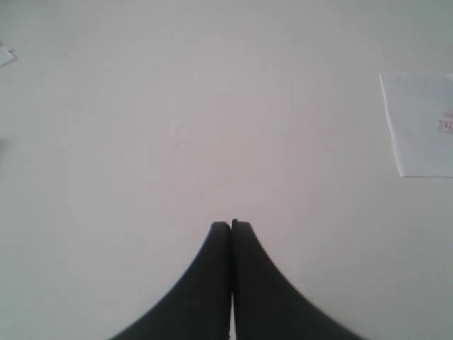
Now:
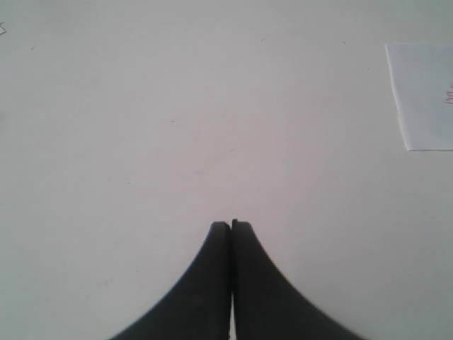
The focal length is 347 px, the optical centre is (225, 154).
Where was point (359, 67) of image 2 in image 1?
[355, 95]
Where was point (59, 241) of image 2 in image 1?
[69, 261]
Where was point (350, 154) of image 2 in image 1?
[347, 179]
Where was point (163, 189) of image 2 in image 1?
[168, 211]
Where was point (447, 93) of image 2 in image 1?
[440, 121]
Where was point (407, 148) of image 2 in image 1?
[400, 174]
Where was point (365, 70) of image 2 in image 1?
[361, 98]
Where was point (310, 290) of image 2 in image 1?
hidden
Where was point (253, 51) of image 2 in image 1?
[254, 78]
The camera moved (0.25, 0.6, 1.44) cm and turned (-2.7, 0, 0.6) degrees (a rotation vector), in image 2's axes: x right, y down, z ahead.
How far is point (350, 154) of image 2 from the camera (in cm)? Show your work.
Same point in image 1: (347, 179)
Lens distortion: small
Corrected for the turn = (347, 179) rotated by (2.7, 0, -0.6) degrees = (347, 161)
Parallax in y = 161 - 154 = 7 px, too small to triangulate
Depth ≈ 27.8 cm
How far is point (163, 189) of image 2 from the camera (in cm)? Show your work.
Same point in image 1: (168, 211)
Lens distortion: small
Corrected for the turn = (168, 211) rotated by (2.7, 0, -0.6) degrees = (169, 195)
Parallax in x = 169 - 163 = 6 px, too small to triangulate
Depth ≈ 27.3 cm
